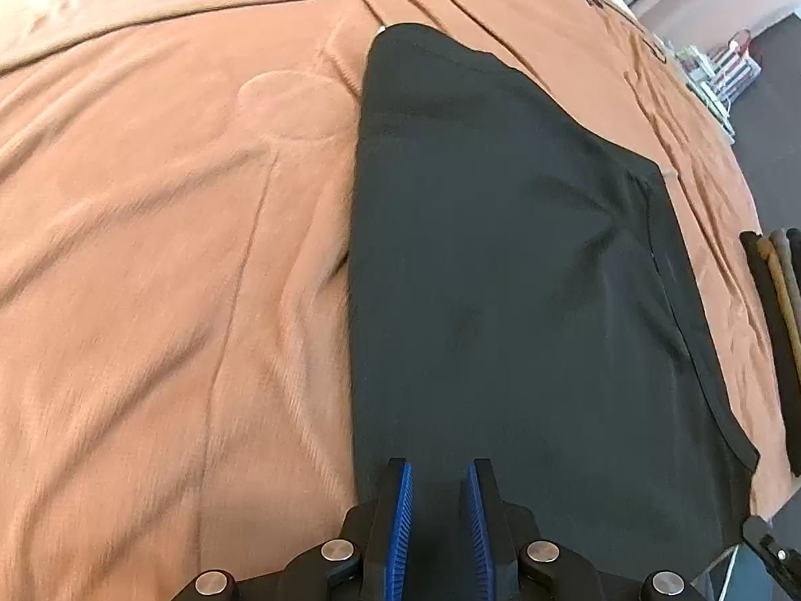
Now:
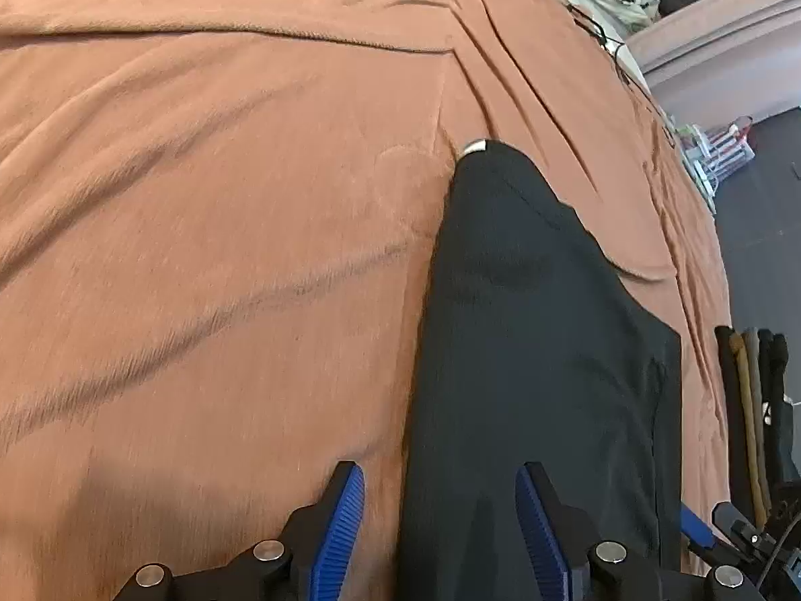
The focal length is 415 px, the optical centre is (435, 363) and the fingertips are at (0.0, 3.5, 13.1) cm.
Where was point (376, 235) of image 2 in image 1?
[227, 147]
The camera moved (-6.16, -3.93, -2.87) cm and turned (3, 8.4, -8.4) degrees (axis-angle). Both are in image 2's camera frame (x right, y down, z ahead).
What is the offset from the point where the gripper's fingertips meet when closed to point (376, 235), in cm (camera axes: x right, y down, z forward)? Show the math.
Match in image 1: (227, 147)
Lens distortion: too large to triangulate
Estimated depth ≈ 14.9 cm
Right of the camera ≈ -2.2 cm
Down from the camera ≈ -4.8 cm
From the fingertips = (right, down, depth) - fingertips = (-2.2, -4.8, 14.9) - (0.0, 3.5, 13.1) = (-2.2, -8.3, 1.8) cm
Between the fingers? no
